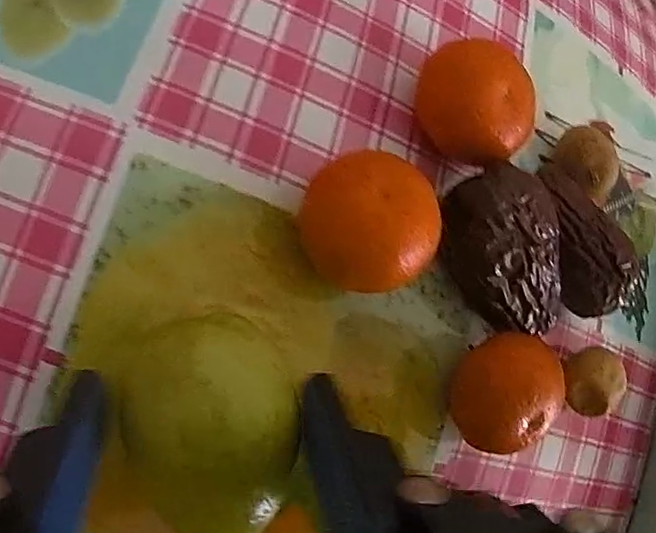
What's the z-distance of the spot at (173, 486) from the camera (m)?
0.099
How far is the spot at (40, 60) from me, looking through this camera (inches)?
4.8
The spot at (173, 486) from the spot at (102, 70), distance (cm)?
10.5
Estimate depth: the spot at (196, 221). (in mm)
136
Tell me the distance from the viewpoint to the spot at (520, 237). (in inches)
5.8
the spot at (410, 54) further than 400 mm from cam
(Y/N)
N.
